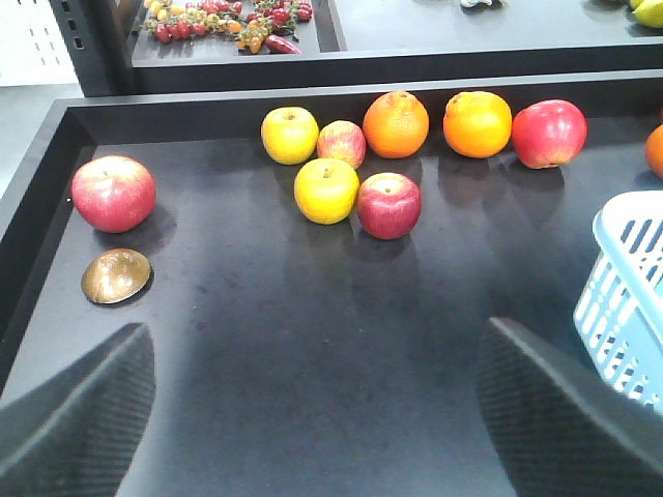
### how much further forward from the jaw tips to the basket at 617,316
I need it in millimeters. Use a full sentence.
The approach-axis offset between the TCP and the basket at 617,316 is 277 millimeters.

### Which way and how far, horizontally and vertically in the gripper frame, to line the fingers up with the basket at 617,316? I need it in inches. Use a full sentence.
The alignment correction needed for the basket at 617,316 in gripper coordinates is 10 inches to the right and 6 inches down.

